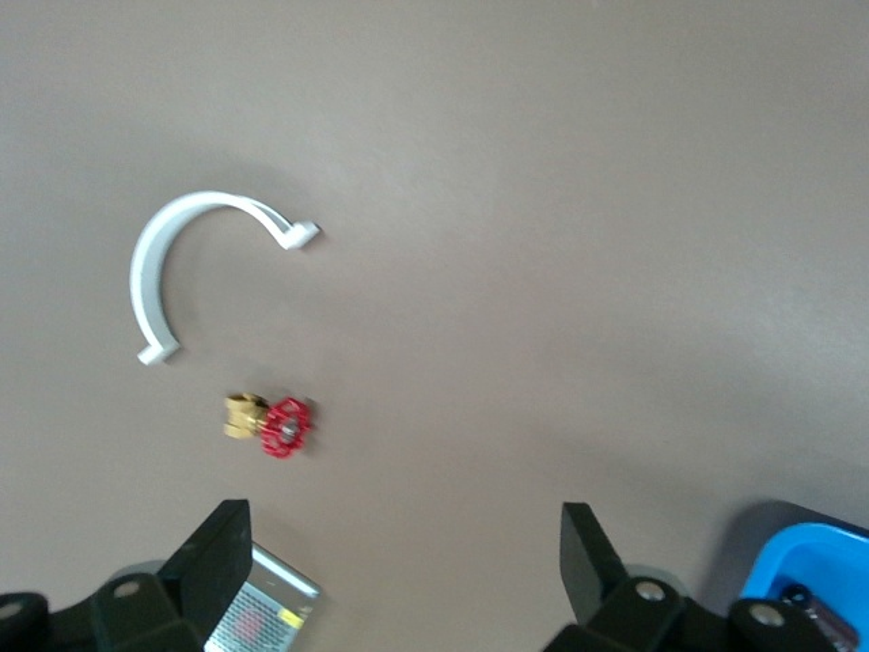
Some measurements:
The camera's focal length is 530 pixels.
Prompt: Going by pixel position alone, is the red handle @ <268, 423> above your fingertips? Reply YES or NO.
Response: YES.

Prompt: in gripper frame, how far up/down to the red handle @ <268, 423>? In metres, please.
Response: The up/down offset of the red handle @ <268, 423> from the tool axis, in the end effector's frame, is 0.035 m down.

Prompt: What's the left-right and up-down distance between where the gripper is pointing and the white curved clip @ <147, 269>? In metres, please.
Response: 0.248 m to the left and 0.091 m up should do it.

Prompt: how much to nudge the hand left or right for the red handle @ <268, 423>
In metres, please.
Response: Should be 0.129 m to the left.

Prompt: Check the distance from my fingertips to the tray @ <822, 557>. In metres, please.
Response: I estimate 0.399 m.

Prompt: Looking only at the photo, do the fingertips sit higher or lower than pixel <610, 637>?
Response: The fingertips are higher in the photo.

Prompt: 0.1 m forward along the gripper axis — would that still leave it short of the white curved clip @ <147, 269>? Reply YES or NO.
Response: YES

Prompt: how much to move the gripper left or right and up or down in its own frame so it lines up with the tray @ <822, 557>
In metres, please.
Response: Aligning the claw with the tray @ <822, 557> in gripper coordinates takes 0.303 m to the right and 0.130 m down.

